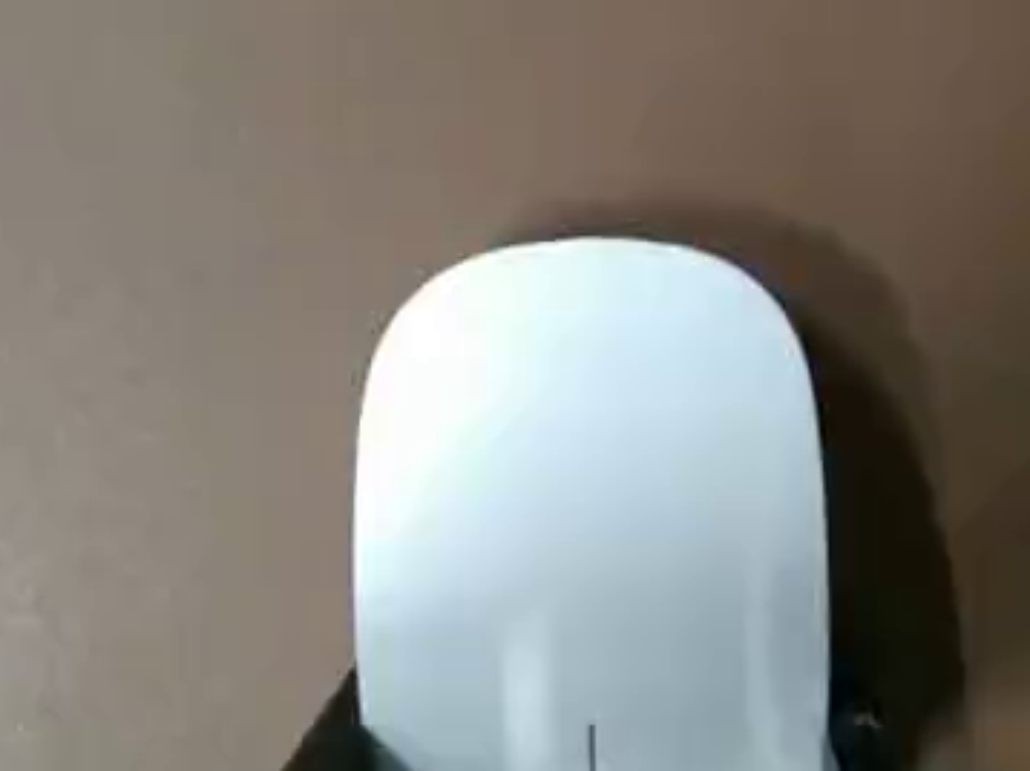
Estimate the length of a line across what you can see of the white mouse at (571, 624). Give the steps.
Real size ≈ 5.6 cm
Opposite edges: (359, 634), (827, 612)
Apparent size = √((827 - 359)² + (634 - 612)²) = 469 px
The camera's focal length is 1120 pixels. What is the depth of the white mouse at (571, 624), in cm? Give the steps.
Distance from the camera = focal length × real size / apparent size = 1120 × 5.6 / 469 = 13.4 cm
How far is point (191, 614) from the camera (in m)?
0.154
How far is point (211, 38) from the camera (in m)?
0.145
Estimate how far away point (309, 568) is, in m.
0.153
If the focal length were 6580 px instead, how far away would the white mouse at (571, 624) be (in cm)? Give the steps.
Distance from the camera = focal length × real size / apparent size = 6580 × 5.6 / 469 = 78.6 cm
